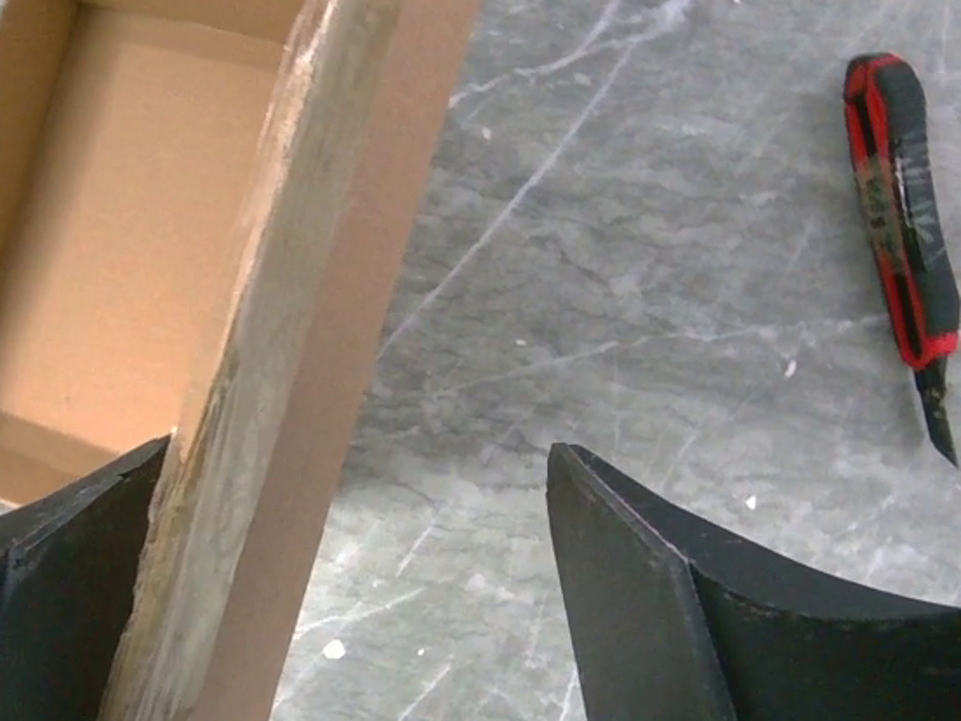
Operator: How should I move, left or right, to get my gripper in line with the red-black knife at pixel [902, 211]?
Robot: right
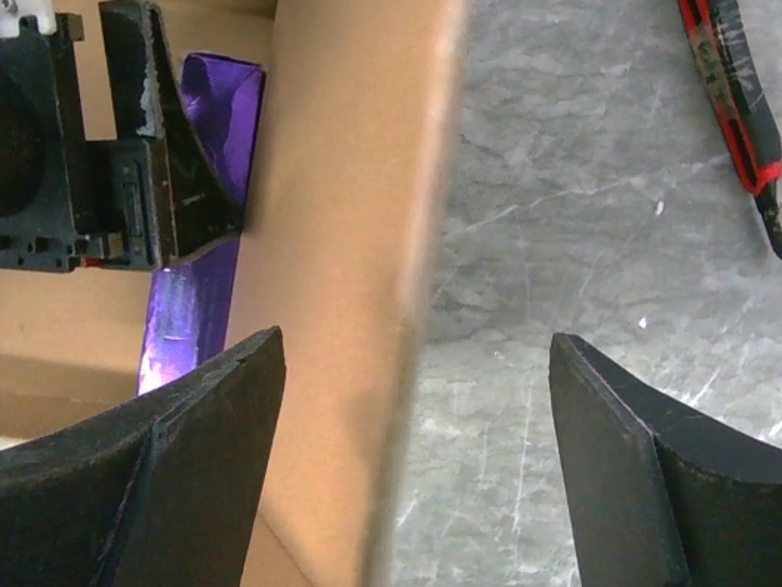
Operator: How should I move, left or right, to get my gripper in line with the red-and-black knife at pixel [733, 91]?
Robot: right
